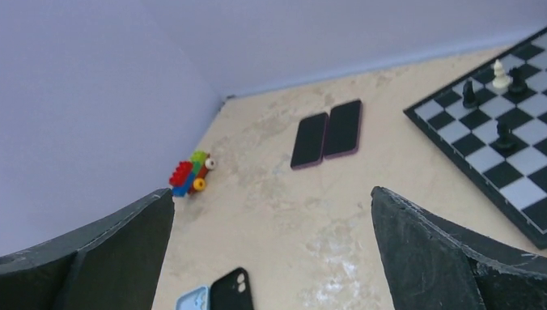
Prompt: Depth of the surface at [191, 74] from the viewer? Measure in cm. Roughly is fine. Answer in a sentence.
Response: The surface at [191, 74] appears at a camera distance of 108 cm.

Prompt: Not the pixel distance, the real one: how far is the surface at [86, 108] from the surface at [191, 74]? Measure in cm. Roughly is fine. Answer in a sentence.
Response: The segment joining the surface at [86, 108] and the surface at [191, 74] has a length of 34 cm.

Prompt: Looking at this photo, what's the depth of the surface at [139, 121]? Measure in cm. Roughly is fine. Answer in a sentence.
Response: The camera depth at the surface at [139, 121] is 95 cm.

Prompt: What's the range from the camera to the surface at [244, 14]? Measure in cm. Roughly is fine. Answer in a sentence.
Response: The camera's distance to the surface at [244, 14] comes out to 86 cm.

